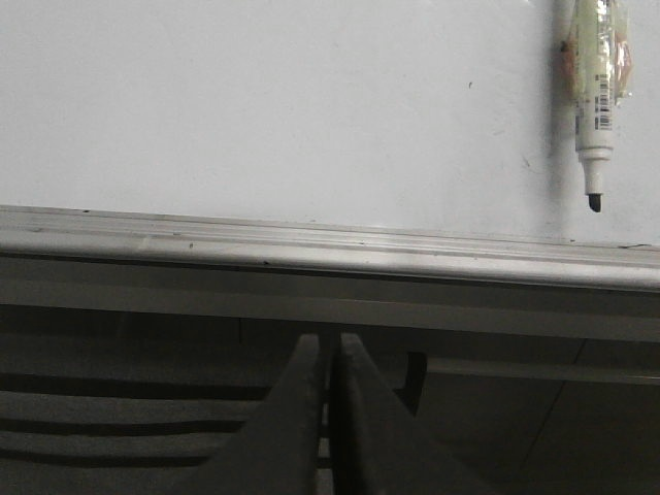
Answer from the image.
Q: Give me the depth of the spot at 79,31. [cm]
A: 23.4 cm
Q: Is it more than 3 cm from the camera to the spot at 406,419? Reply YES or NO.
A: YES
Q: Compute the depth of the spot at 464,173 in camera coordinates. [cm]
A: 23.6 cm
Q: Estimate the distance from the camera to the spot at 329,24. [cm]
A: 23.8 cm
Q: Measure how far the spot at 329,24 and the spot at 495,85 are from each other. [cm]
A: 8.3 cm
